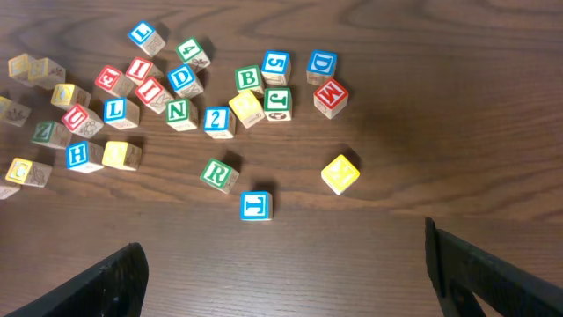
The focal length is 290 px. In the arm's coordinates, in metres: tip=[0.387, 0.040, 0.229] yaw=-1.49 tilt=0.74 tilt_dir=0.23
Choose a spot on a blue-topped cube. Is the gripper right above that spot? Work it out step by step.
Blue-topped cube: pixel (257, 210)
Where the gripper would land: (308, 250)
Error right in the picture ≈ -0.053 m
Error up in the picture ≈ 0.041 m
Picture right, in the arm's axes = (cos(yaw), sin(yaw)) = (cos(-1.49), sin(-1.49)) = (0.081, -0.997)
Picture up, in the arm's axes = (-sin(yaw), cos(yaw)) = (0.997, 0.081)
Move = error right × picture right + error up × picture up = -0.053 × (0.081, -0.997) + 0.041 × (0.997, 0.081) = (0.037, 0.056) m
Goal = tip + move = (0.387, 0.040) + (0.037, 0.056) = (0.424, 0.096) m
Length of the move = √(0.037² + 0.056²) = 0.067 m
Lined up (within 0.02 m)? 0.067 ≥ 0.02, so no
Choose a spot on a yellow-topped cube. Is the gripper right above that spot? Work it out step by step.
Yellow-topped cube: pixel (244, 105)
Where the gripper would land: (308, 250)
Error right in the picture ≈ -0.070 m
Error up in the picture ≈ 0.165 m
Picture right, in the arm's axes = (cos(yaw), sin(yaw)) = (cos(-1.49), sin(-1.49)) = (0.081, -0.997)
Picture up, in the arm's axes = (-sin(yaw), cos(yaw)) = (0.997, 0.081)
Move = error right × picture right + error up × picture up = -0.070 × (0.081, -0.997) + 0.165 × (0.997, 0.081) = (0.159, 0.083) m
Goal = tip + move = (0.387, 0.040) + (0.159, 0.083) = (0.546, 0.123) m
Length of the move = √(0.159² + 0.083²) = 0.179 m
Lined up (within 0.02 m)? 0.179 ≥ 0.02, so no
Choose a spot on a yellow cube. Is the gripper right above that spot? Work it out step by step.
Yellow cube: pixel (121, 153)
Where the gripper would land: (308, 250)
Error right in the picture ≈ -0.225 m
Error up in the picture ≈ 0.112 m
Picture right, in the arm's axes = (cos(yaw), sin(yaw)) = (cos(-1.49), sin(-1.49)) = (0.081, -0.997)
Picture up, in the arm's axes = (-sin(yaw), cos(yaw)) = (0.997, 0.081)
Move = error right × picture right + error up × picture up = -0.225 × (0.081, -0.997) + 0.112 × (0.997, 0.081) = (0.093, 0.233) m
Goal = tip + move = (0.387, 0.040) + (0.093, 0.233) = (0.480, 0.273) m
Length of the move = √(0.093² + 0.233²) = 0.251 m
Lined up (within 0.02 m)? 0.251 ≥ 0.02, so no
